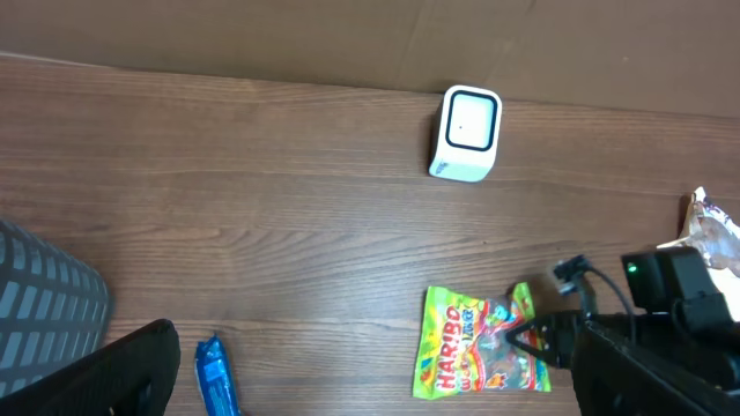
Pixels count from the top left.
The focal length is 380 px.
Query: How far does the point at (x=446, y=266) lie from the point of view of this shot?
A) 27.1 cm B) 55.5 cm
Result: B) 55.5 cm
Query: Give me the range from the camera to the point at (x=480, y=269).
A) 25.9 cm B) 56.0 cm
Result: B) 56.0 cm
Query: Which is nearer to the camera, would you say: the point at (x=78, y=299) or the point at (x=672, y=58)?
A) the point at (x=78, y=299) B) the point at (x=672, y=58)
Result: A) the point at (x=78, y=299)
